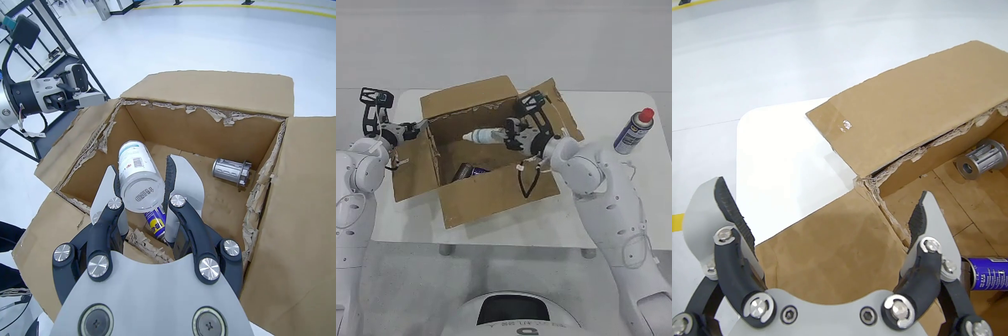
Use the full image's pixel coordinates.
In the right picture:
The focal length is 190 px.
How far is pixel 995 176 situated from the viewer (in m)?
0.347

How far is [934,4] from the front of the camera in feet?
6.135

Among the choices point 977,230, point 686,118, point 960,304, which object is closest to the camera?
point 960,304

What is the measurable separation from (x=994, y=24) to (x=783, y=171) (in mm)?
2496

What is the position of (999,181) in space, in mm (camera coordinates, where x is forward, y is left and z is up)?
(343, -286, -24)

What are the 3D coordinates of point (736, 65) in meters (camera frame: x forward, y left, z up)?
(1.459, 0.815, 0.814)

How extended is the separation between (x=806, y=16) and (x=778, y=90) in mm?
926

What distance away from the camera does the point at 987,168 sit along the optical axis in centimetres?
31.1

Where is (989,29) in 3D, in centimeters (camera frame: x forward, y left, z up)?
(173.6, -134.3, 125.7)

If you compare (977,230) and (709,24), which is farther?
(709,24)

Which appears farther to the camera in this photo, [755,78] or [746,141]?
[755,78]

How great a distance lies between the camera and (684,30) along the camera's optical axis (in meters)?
1.651

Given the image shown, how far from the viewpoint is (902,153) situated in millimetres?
171

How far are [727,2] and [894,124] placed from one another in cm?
262.9

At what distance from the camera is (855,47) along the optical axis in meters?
1.567

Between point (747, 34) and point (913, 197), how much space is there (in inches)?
79.16

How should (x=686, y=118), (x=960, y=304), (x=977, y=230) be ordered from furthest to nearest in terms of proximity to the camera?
(x=686, y=118), (x=977, y=230), (x=960, y=304)

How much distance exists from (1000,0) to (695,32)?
3.092 m

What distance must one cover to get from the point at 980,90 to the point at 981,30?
2.184 meters

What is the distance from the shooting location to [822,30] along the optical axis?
165.8 cm

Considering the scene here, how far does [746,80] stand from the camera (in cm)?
139.2

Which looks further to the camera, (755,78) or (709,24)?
(709,24)

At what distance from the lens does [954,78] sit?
0.231 metres
